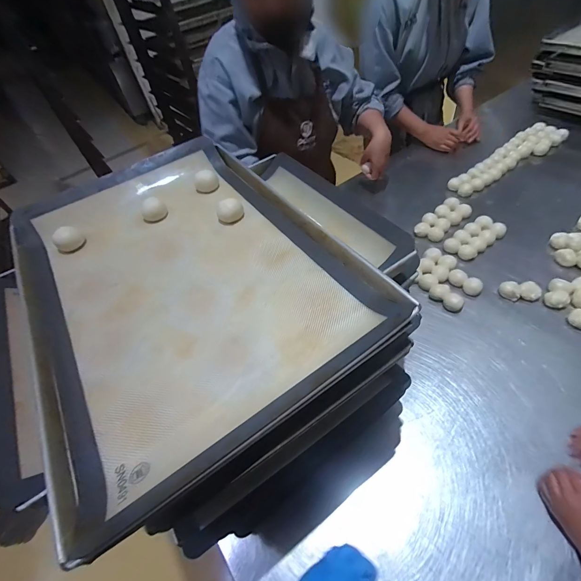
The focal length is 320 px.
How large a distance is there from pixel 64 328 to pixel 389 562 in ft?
1.915

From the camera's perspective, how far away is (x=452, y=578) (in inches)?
17.66

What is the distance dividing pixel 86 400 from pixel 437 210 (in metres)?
0.949

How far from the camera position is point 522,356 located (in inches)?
25.47

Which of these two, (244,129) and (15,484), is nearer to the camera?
(15,484)

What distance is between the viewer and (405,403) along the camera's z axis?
0.623 metres

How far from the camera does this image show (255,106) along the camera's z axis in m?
0.856

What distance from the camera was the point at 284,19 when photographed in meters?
0.737

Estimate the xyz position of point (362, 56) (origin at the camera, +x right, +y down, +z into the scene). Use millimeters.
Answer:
(249, -800, 1100)

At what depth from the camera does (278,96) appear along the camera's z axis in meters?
0.855

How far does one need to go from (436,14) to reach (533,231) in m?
0.766

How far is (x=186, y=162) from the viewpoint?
2.052 ft

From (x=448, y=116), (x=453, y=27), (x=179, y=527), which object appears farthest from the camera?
(x=448, y=116)

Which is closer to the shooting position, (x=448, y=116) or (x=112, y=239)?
(x=112, y=239)

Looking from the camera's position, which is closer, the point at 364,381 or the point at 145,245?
the point at 364,381

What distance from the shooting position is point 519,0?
5.905ft

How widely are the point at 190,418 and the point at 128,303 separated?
19.7 centimetres

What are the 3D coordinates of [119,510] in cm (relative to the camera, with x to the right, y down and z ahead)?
(-14.4, 18.6, 27.0)

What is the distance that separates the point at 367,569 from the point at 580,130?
4.860 feet

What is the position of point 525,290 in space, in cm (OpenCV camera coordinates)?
(53.9, 0.1, 71.6)

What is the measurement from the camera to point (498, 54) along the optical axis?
1998 mm

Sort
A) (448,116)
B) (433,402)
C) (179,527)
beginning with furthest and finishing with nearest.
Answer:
(448,116)
(433,402)
(179,527)

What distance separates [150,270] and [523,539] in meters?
0.688
